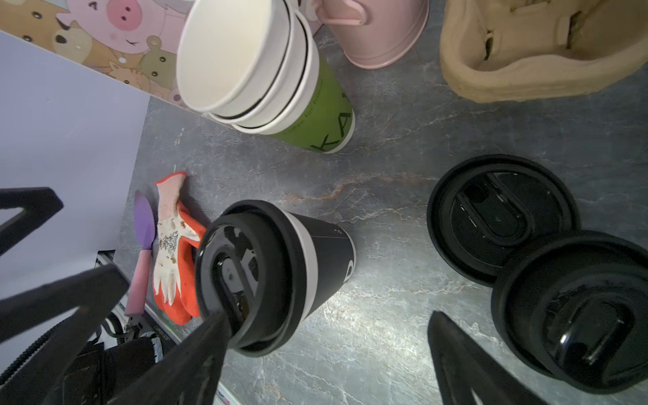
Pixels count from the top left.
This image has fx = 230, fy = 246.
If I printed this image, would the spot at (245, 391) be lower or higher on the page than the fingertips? Lower
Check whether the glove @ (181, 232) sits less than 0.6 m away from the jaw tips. Yes
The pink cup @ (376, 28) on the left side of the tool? No
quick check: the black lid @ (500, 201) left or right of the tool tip right
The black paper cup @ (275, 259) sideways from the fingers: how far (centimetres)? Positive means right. -2.7
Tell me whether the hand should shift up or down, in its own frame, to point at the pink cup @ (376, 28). up
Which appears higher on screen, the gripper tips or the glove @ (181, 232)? The glove @ (181, 232)
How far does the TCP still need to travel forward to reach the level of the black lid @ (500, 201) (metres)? 0.076
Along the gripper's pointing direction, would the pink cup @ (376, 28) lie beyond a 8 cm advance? Yes
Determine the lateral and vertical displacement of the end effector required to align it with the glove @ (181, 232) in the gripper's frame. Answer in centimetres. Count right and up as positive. [-22.0, -10.9]
